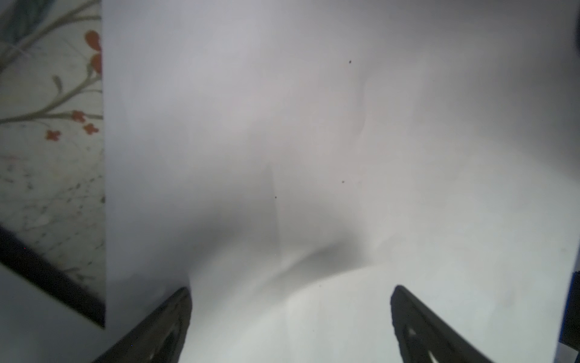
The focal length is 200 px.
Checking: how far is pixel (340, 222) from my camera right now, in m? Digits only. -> 0.128
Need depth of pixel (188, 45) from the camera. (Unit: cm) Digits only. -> 8.5
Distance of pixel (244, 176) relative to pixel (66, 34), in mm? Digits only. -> 78
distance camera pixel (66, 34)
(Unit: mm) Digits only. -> 71
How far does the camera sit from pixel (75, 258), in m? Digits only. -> 0.079
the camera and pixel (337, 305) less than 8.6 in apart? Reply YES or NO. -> YES
